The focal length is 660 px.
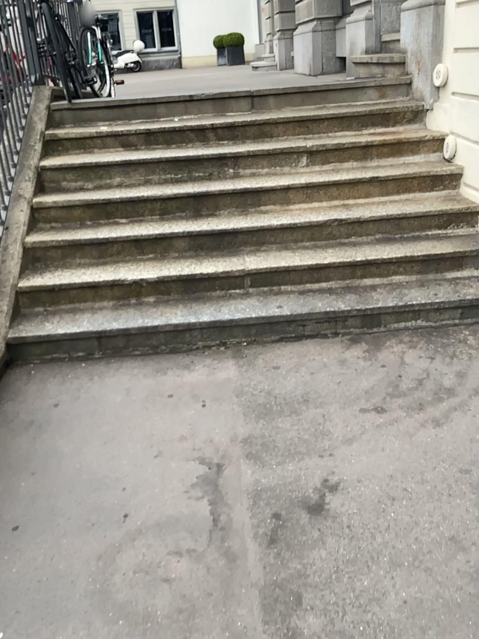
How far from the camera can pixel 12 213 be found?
4.18m

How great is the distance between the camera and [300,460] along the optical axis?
2.57m

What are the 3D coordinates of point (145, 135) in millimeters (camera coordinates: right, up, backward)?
(-690, 1354, -4916)

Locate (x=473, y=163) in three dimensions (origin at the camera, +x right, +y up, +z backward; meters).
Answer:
(1.46, 0.97, -4.12)

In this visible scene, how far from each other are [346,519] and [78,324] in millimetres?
2083

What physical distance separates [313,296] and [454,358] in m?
0.88

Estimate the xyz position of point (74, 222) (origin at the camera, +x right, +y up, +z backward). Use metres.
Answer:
(-1.05, 0.62, -4.24)

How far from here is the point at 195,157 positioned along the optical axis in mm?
4697

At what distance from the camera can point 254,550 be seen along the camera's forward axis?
212 centimetres

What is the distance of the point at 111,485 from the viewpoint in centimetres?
250

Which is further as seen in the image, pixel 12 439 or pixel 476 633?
pixel 12 439

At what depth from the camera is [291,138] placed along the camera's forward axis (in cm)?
472

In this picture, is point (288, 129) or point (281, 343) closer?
point (281, 343)

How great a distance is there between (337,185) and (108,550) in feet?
9.80

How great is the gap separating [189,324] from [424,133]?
7.35ft

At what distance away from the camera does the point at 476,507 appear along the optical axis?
224 centimetres

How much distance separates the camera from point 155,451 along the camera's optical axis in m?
2.71

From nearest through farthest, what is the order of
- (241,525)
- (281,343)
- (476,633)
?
(476,633) → (241,525) → (281,343)

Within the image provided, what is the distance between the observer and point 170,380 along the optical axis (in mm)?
3311

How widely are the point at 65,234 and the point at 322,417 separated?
7.00 ft

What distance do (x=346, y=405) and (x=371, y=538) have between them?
0.88 m

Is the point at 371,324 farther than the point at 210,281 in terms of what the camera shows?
No

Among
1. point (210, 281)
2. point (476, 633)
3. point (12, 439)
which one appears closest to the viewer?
point (476, 633)
